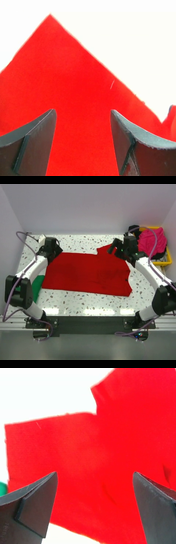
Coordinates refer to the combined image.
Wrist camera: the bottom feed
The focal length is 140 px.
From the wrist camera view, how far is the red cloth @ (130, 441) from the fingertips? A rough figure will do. 17 centimetres
